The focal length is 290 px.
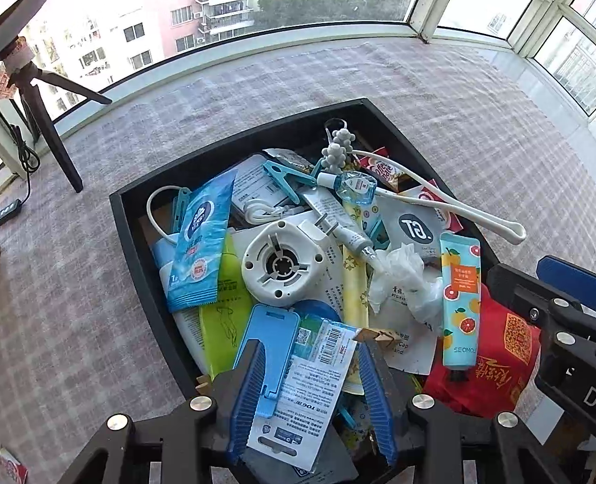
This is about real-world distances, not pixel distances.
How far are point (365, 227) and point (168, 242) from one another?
0.19 meters

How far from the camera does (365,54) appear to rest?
45.4 cm

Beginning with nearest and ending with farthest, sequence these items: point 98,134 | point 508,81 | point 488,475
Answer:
point 488,475 → point 98,134 → point 508,81

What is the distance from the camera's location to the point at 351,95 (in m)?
0.40

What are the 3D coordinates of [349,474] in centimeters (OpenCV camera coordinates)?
(4.0, 18.8, 17.7)

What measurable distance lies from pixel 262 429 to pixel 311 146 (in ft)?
1.00

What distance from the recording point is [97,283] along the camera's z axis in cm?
26.0

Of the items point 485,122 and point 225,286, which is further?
point 485,122

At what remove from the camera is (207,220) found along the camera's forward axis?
0.801 ft

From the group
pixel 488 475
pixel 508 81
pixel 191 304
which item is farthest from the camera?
pixel 508 81

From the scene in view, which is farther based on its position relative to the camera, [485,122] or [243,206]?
[485,122]

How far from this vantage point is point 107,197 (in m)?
0.30

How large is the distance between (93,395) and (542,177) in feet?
2.46

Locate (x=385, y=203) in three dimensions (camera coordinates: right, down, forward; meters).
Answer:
(0.084, -0.038, 0.271)

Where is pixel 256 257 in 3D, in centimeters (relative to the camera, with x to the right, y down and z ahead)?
(-3.1, 1.2, 22.1)

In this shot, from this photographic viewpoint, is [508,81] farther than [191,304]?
Yes

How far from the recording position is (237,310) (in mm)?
219

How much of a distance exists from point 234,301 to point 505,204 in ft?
1.29

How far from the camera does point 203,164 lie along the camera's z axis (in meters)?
0.29

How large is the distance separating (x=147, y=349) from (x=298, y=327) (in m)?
0.16

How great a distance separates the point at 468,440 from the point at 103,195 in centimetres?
40.0

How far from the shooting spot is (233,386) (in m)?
0.08

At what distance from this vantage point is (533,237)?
0.33 metres
